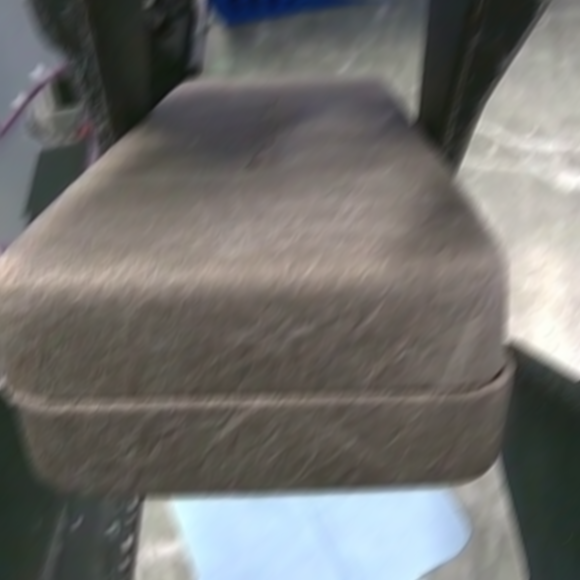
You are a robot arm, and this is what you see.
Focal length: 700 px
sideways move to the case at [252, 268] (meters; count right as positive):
-0.001
